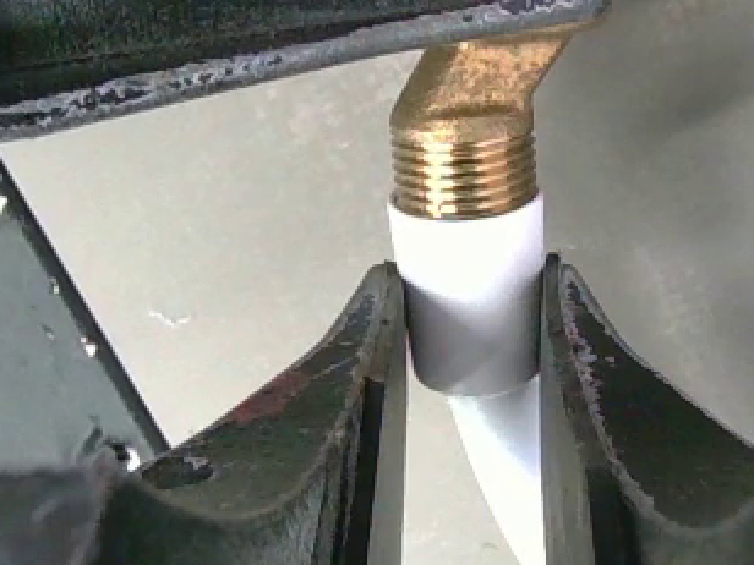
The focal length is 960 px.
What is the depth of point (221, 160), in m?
0.20
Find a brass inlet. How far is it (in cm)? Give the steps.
Location: (466, 103)
Edges: (400, 99), (531, 130)
Span in the image = √((531 − 400)² + (130 − 99)²) = 135 px
Physical span ≈ 1.8 cm
Distance = focal length × physical span ÷ span in the image = 960 × 1.8 ÷ 135 = 12.8 cm
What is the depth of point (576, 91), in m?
0.17
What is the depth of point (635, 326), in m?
0.18
